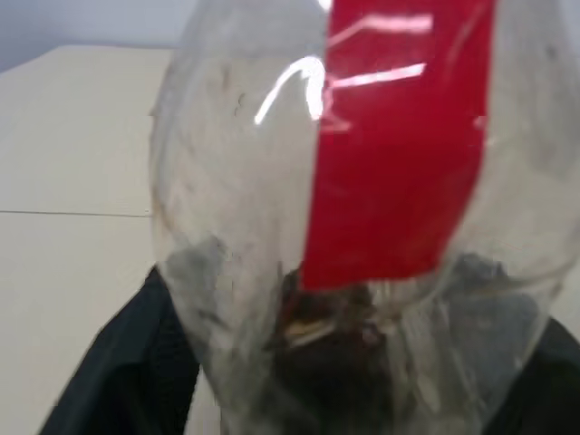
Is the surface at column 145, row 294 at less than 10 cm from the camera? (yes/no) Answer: Yes.
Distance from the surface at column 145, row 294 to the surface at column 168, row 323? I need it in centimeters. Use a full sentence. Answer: Going straight from the surface at column 168, row 323 to the surface at column 145, row 294 covers 0.7 cm.
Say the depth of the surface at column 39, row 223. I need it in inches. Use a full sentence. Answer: Seen from the camera, the surface at column 39, row 223 lies at a depth of 7.2 in.
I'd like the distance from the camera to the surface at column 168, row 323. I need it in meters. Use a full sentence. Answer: Looking through the camera, the surface at column 168, row 323 is about 0.066 m away.
